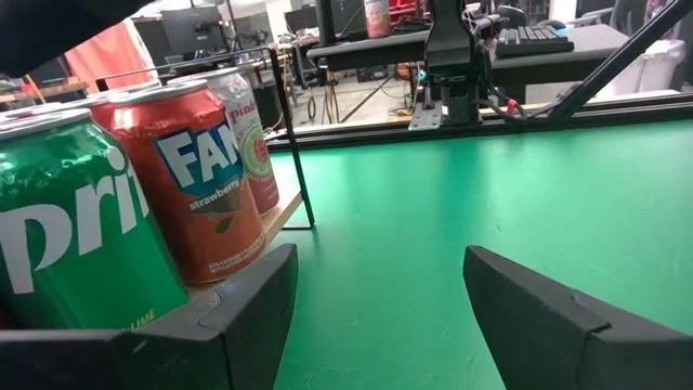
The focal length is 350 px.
**Question:** Distance to the Fanta can near (x=191, y=178) exceeds distance to the Sprite can near (x=75, y=217) by how much? Round it.
**Answer:** 7 centimeters.

**Question:** How far away from the viewer does point (x=475, y=94) sit? Round it.
**Answer:** 54 centimeters.

**Question:** How much further from the lens than point (x=88, y=131) is point (x=504, y=105)? Round it.
**Answer:** 43 centimeters.

**Question:** Quick one: point (x=37, y=208) or point (x=206, y=231), which is farther out from the camera?
**Answer:** Point (x=206, y=231).

